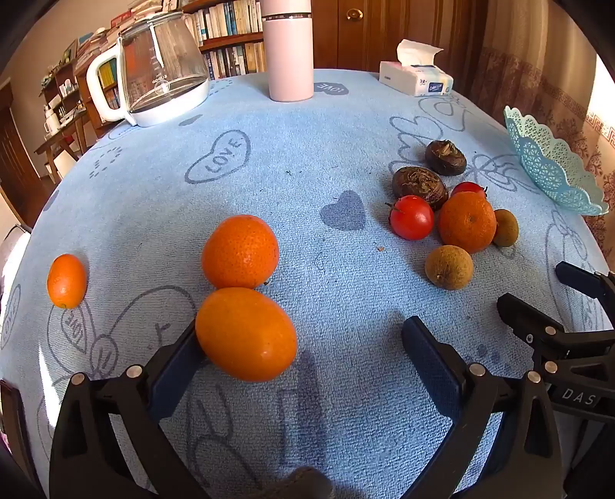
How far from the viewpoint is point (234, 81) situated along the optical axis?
1.142 ft

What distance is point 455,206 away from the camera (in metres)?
0.120

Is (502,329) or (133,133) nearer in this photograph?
(502,329)

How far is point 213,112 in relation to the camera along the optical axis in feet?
0.860

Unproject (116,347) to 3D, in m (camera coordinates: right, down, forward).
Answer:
(-0.110, 0.056, 0.097)

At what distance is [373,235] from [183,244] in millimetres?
121

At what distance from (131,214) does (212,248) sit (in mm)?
123

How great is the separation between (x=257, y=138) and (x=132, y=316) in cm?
18.9

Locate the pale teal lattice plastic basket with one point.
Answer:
[553,165]

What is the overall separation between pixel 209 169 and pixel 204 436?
19.4 centimetres

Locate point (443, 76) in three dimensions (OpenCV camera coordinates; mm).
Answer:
(259, -332, 293)

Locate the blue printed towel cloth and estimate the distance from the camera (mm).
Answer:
[269,173], 178 mm

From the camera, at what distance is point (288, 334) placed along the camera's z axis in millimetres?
85

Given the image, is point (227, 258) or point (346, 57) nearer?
point (227, 258)

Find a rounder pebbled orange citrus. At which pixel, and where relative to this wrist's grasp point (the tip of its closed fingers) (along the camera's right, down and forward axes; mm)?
(240, 251), offset (-27, -35, -33)

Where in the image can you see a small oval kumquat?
(66,281)

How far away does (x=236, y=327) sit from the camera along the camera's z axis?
0.079 m

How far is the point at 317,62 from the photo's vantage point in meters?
0.885

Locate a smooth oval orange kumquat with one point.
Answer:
[246,334]

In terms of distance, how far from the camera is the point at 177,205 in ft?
0.526

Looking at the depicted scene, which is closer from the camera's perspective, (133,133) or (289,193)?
(289,193)

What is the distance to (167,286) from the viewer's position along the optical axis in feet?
0.401
